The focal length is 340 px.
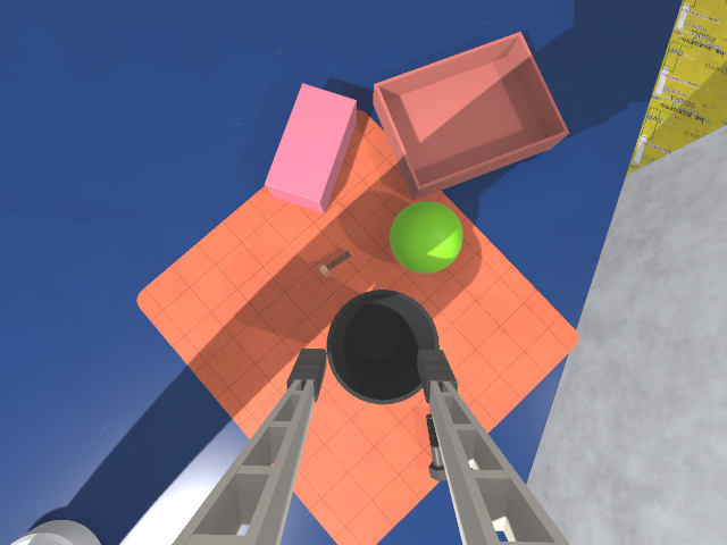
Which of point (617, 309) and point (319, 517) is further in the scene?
point (617, 309)

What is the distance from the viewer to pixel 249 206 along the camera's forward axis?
349 millimetres

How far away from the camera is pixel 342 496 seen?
318mm

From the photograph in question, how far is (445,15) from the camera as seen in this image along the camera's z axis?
37.5cm

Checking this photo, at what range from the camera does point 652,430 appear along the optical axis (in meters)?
0.567

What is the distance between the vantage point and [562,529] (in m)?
0.666

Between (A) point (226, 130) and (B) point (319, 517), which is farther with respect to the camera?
(A) point (226, 130)

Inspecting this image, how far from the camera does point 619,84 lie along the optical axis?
0.368 m

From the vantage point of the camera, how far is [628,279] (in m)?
0.753

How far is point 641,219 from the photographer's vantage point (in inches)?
31.02

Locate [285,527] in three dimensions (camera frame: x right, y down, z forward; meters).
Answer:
(-0.073, 0.241, 0.316)

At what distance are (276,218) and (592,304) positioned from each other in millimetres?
837

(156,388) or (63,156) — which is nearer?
(156,388)

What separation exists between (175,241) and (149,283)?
50 millimetres

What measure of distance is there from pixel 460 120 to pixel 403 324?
0.736 ft

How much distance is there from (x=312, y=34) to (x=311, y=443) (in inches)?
16.99

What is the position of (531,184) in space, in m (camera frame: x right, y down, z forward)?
(0.177, -0.093, 0.354)

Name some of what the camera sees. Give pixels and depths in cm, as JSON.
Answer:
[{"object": "cup", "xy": [379, 345], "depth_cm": 33.0}, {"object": "ball", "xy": [426, 236], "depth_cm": 27.9}, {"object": "box", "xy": [312, 148], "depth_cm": 31.6}, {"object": "tray", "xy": [468, 115], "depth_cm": 35.8}, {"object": "bolt", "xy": [333, 263], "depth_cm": 33.4}]
